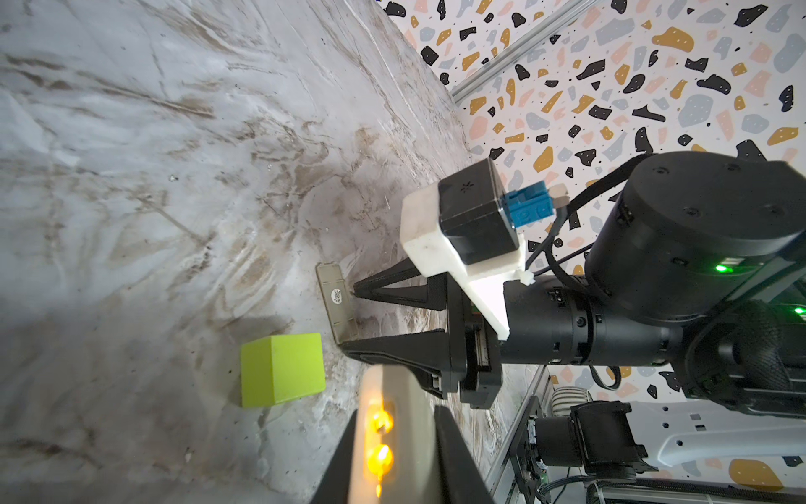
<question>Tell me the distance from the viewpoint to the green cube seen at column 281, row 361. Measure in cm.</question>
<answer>13.7 cm.</answer>
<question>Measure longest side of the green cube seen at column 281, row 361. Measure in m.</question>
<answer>0.041 m.</answer>
